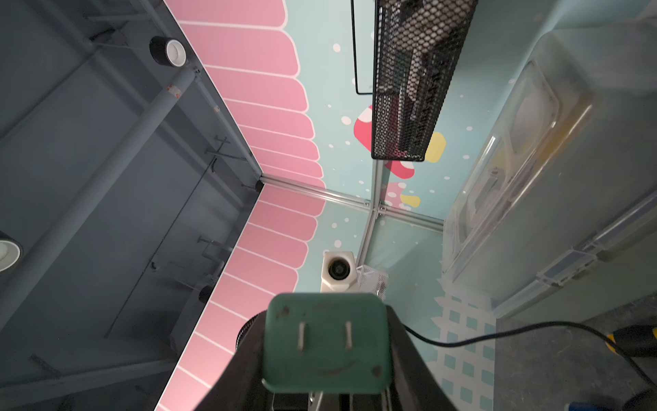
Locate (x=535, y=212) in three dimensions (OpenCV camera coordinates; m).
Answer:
(0.280, 0.017, 0.301)

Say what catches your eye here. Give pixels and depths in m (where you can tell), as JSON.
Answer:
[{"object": "thin black cable", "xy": [497, 335]}, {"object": "pale green charger adapter", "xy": [325, 341], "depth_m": 0.076}]

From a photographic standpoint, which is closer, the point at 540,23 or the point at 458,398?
the point at 540,23

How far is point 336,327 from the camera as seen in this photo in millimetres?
78

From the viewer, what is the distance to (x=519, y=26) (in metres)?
0.332

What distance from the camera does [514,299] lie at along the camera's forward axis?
39.8cm

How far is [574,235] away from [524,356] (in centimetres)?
38.3

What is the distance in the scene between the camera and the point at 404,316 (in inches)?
30.09

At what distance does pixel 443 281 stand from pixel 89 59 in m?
2.834

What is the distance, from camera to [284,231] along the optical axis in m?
0.974

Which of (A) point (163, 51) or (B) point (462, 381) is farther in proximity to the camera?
(A) point (163, 51)

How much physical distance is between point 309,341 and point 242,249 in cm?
96.6

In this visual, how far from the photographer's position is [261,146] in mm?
885

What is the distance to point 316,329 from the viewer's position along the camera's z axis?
0.078 m

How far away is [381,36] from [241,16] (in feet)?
1.300

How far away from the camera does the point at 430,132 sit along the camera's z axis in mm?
321

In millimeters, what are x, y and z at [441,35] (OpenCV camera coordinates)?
(114, -147, 220)

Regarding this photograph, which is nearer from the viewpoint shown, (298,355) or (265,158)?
(298,355)
